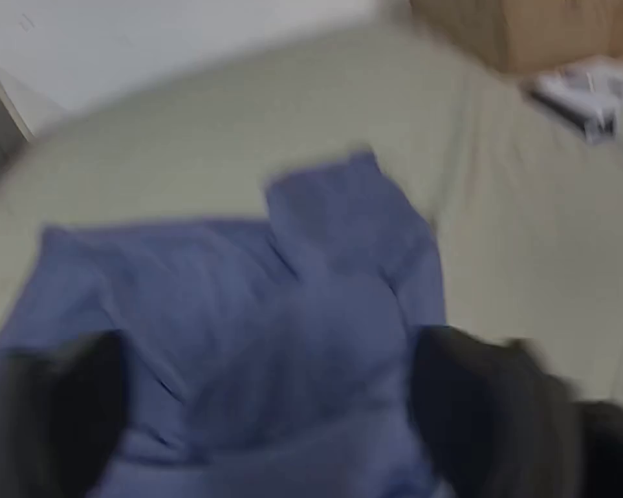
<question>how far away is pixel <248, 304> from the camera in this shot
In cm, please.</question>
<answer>It's about 38 centimeters away.</answer>
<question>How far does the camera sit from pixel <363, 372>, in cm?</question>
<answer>It's 30 centimeters away.</answer>
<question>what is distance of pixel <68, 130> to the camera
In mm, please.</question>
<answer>Its depth is about 997 millimeters.</answer>
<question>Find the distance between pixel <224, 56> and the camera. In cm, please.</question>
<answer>About 104 centimeters.</answer>
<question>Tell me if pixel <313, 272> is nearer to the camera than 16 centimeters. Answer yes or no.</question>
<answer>no</answer>
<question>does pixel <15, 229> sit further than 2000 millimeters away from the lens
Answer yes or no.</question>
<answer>no</answer>
